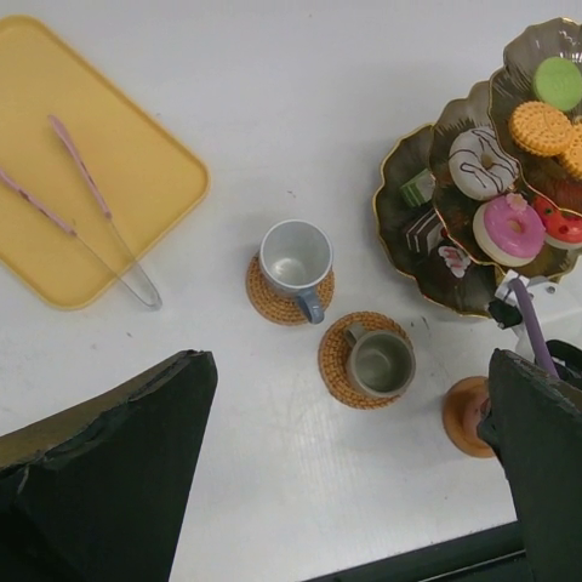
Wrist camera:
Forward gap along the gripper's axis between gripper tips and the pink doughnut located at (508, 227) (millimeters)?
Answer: 279
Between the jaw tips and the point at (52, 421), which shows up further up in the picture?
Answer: the jaw tips
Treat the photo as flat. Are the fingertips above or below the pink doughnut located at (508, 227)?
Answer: below
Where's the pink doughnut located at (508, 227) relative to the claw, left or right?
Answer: right
